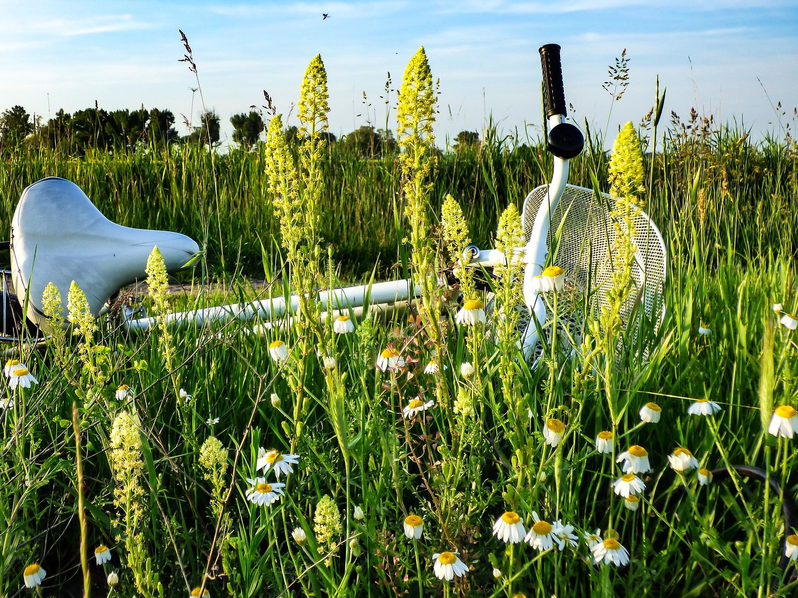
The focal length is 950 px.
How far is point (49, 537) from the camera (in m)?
1.160
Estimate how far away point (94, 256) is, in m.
1.643
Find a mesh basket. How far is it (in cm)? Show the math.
Position in the image: (599, 246)
Opposite edges: (533, 190), (664, 302)
Size in pixels = sqrt((664 - 533)^2 + (302 - 190)^2) = 172 px
Real size ≈ 27.2 cm
Distance = focal length * real size / size in pixels = 950 * 27.2 / 172 = 150.2 cm
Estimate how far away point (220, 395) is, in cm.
132.6
